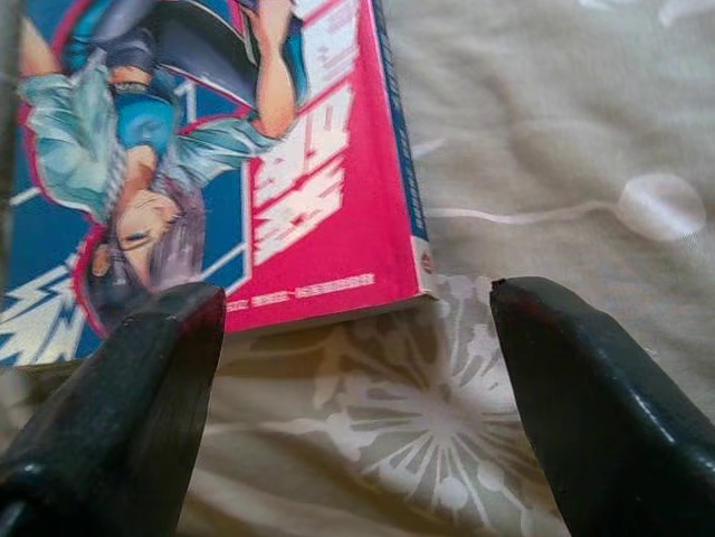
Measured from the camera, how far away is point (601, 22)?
124 mm

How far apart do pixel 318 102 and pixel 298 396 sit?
9.1cm

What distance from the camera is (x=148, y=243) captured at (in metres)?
0.150

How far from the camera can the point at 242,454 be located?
143mm

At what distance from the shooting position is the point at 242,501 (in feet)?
0.486

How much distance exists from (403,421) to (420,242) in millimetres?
51

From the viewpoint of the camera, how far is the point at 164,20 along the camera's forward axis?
0.168 meters

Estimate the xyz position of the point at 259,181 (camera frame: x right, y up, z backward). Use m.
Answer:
(-0.030, 0.026, -0.141)

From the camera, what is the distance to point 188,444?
0.076 meters

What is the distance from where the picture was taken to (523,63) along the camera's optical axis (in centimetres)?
12.9

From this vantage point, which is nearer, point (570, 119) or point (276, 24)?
point (570, 119)

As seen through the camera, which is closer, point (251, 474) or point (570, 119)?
point (570, 119)

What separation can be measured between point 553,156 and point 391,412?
8.4cm

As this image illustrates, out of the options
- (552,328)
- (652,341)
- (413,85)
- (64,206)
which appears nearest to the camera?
(552,328)

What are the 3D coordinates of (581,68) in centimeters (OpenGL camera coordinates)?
(6.4, 5.5, -12.3)

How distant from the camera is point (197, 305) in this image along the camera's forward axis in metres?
0.079

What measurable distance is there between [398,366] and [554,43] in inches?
4.08

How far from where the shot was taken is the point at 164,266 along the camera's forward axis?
5.78 inches

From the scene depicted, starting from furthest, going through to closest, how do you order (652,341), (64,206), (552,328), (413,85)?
(64,206) → (413,85) → (652,341) → (552,328)

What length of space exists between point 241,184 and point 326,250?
0.039m

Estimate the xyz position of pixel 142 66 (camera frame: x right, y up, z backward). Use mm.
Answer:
(-79, 75, -167)

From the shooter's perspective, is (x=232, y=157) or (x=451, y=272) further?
(x=232, y=157)

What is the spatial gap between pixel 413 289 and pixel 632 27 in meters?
0.095
